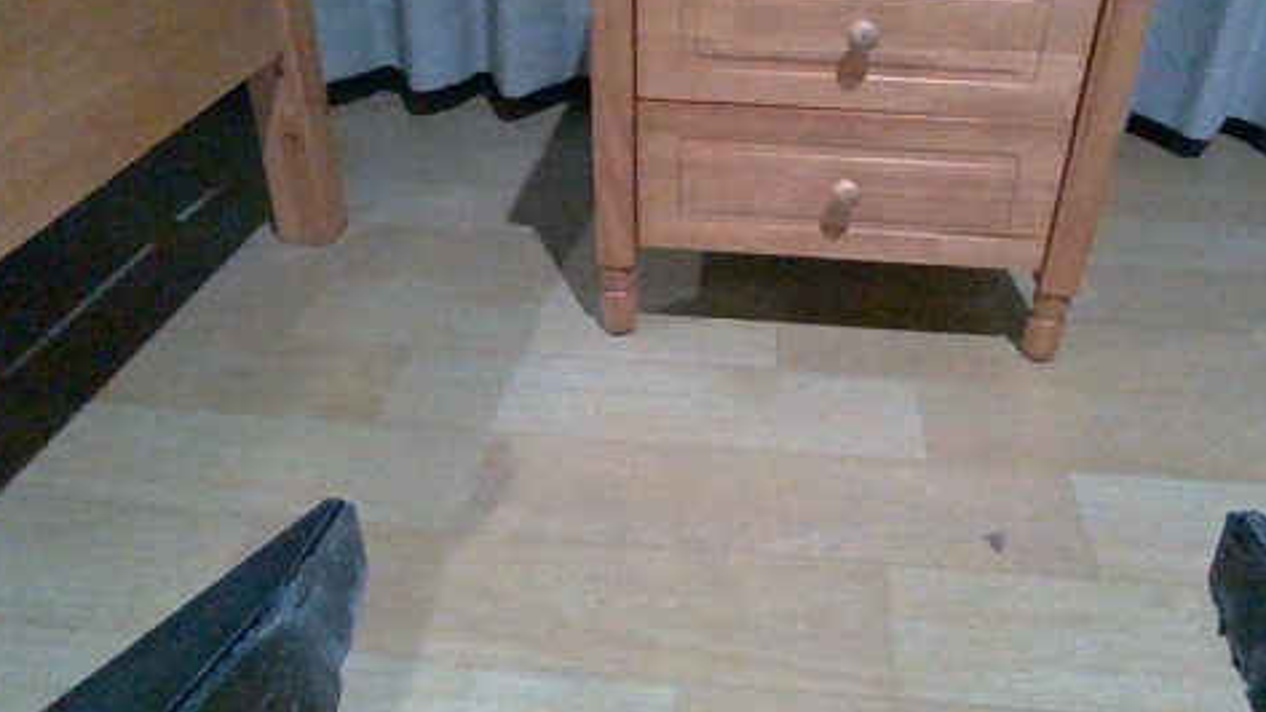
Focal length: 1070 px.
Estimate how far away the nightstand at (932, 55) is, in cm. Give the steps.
Real size ≈ 43.6 cm
Edges: (591, 34), (1134, 68)
Apparent size = √((1134 − 591)² + (68 − 34)²) = 544 px
Depth = focal length × real size / apparent size = 1070 × 43.6 / 544 = 85.8 cm
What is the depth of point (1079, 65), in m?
0.85
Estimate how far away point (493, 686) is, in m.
0.71
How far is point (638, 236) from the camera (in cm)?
98.3
